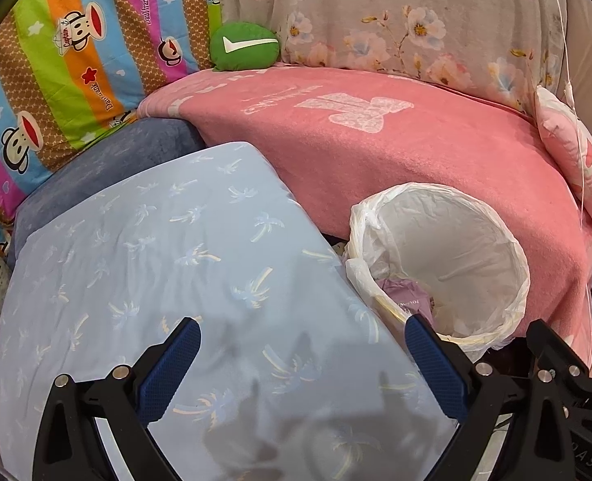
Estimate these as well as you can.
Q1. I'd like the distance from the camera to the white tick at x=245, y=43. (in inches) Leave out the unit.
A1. 36.5

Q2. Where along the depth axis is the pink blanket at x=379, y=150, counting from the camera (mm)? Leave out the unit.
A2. 378

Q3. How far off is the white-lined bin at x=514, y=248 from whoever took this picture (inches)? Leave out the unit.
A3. 9.6

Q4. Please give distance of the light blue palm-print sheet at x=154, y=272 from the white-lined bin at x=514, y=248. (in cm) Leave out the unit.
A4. 46.8

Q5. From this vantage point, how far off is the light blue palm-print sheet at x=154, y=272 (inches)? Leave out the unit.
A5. 10.7

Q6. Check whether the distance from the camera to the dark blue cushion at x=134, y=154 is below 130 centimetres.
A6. Yep.

